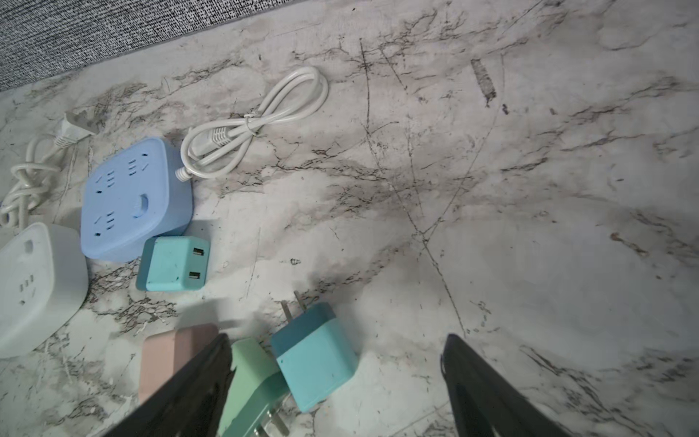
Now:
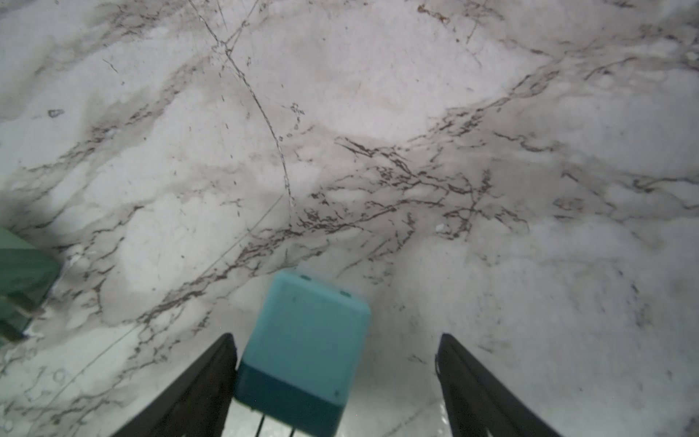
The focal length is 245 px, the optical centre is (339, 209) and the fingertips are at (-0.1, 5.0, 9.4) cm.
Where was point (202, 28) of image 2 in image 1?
[405, 217]
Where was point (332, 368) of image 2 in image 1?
out of view
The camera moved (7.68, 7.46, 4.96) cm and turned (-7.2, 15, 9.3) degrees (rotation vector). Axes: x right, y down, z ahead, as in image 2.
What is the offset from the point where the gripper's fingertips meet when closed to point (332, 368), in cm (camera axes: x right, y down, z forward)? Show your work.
Same point in image 1: out of view, so can't triangulate
Depth ≈ 8.3 cm
Right of the camera ≈ -0.2 cm
Down from the camera ≈ 5.0 cm
Offset = (right, down, depth) − fingertips = (-0.2, 5.0, 8.3) − (-0.1, 5.0, 9.4) = (-0.1, 0.0, -1.1) cm
Between the fingers? yes
